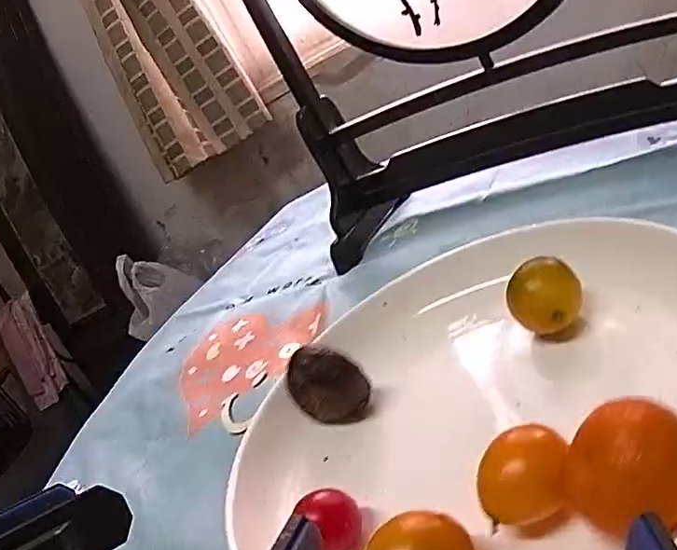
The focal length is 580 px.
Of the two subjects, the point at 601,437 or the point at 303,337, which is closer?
the point at 601,437

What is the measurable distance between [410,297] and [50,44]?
1664 millimetres

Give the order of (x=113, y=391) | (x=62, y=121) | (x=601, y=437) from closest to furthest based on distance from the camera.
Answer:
(x=601, y=437)
(x=113, y=391)
(x=62, y=121)

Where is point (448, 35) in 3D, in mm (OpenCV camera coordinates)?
(81, -203, 448)

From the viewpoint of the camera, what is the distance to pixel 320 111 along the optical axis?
537 mm

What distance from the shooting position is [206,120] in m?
1.267

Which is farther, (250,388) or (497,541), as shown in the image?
(250,388)

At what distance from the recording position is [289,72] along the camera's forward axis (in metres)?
0.518

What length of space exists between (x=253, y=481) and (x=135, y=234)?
1.581 meters

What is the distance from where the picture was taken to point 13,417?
293.1cm

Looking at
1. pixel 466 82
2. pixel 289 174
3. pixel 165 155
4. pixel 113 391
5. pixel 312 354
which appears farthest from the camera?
pixel 289 174

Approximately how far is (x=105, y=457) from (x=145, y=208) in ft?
4.452

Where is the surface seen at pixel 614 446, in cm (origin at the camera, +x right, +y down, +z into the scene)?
(8.0, 4.9, 14.7)

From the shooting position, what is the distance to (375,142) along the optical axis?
4.079 feet

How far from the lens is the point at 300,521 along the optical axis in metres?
0.110

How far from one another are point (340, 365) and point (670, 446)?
0.629 ft

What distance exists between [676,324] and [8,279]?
7.287 ft

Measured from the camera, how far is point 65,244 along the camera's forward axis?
1.637 metres

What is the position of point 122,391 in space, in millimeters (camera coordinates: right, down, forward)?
(-221, 106, 542)

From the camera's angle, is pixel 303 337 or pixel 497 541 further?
pixel 303 337

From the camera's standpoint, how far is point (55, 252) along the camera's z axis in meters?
1.685

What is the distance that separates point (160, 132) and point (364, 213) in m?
0.827

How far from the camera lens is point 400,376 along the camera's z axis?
1.039 feet
